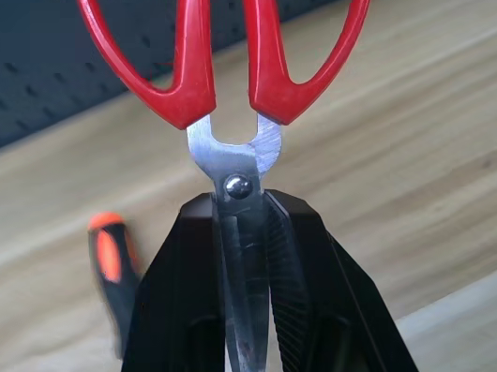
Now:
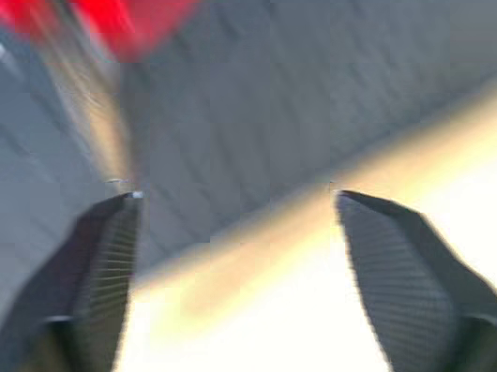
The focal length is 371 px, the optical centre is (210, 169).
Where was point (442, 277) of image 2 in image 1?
on the gripper
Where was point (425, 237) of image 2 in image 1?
on the gripper
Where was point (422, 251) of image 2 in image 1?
on the gripper
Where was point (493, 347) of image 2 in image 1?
on the gripper
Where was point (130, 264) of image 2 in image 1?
on the gripper
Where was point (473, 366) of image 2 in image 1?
on the gripper
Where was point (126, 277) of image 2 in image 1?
on the gripper
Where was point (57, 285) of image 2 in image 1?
on the gripper
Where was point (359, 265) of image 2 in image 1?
on the gripper
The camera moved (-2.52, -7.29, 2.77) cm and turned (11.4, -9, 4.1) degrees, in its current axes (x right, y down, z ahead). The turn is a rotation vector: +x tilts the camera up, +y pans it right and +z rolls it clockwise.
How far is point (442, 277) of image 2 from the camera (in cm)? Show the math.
Same point in image 1: it moves with the camera, so can't triangulate
Depth by eye ≈ 6.5 cm
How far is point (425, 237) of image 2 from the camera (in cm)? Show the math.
Same point in image 1: it moves with the camera, so can't triangulate
Depth by eye ≈ 7.4 cm
